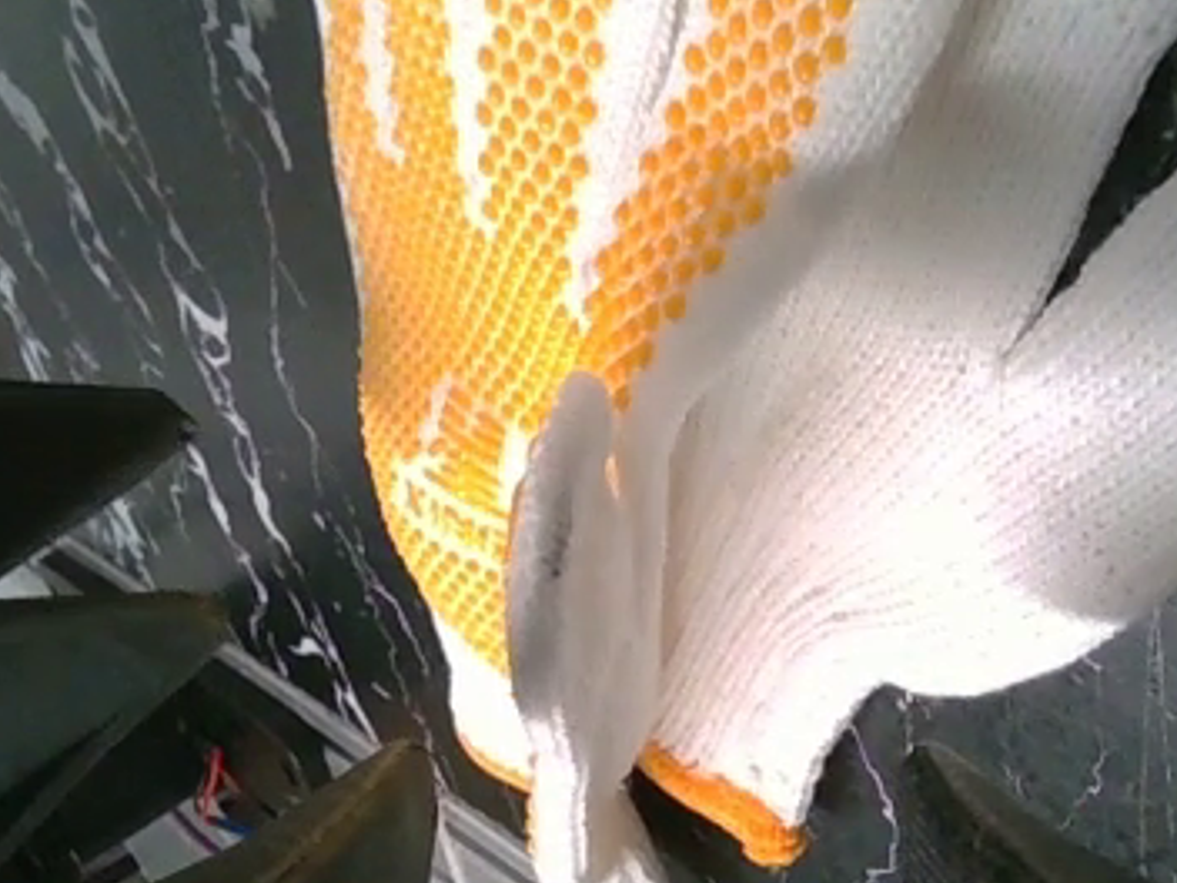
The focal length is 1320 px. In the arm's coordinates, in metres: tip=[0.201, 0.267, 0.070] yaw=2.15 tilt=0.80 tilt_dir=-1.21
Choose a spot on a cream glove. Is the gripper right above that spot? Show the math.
Cream glove: pixel (630, 18)
Spot straight below the gripper: (920, 587)
Offset right in the picture: about -0.045 m
Offset up in the picture: about 0.065 m
Picture right, in the arm's axes = (cos(yaw), sin(yaw)) = (cos(2.15), sin(2.15)) = (-0.547, 0.837)
Picture up, in the arm's axes = (-sin(yaw), cos(yaw)) = (-0.837, -0.547)
Move = offset right * picture right + offset up * picture up = -0.045 * (-0.547, 0.837) + 0.065 * (-0.837, -0.547) = (-0.030, -0.073) m
Goal = tip + move = (0.201, 0.267) + (-0.030, -0.073) = (0.171, 0.194) m
Distance to move = sqrt((-0.030)^2 + (-0.073)^2) = 0.079 m
Lined up (within 0.02 m)? 0.079 >= 0.02, so no
